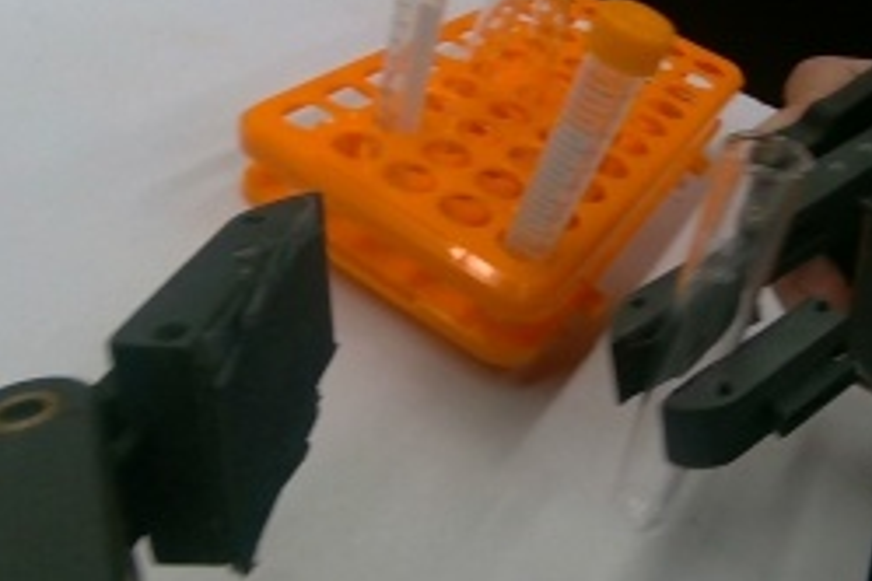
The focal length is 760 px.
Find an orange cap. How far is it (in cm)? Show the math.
Location: (632, 36)
Edges: (597, 20), (662, 52)
Apparent span = √((662 - 597)² + (52 - 20)²) = 72 px
Actual span ≈ 1.8 cm
Depth = focal length × actual span / apparent span = 760 × 1.8 / 72 = 19.0 cm
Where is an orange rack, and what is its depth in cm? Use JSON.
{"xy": [425, 187], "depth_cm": 25.8}
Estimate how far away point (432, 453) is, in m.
0.232
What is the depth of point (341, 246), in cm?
26.1
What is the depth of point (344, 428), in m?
0.230
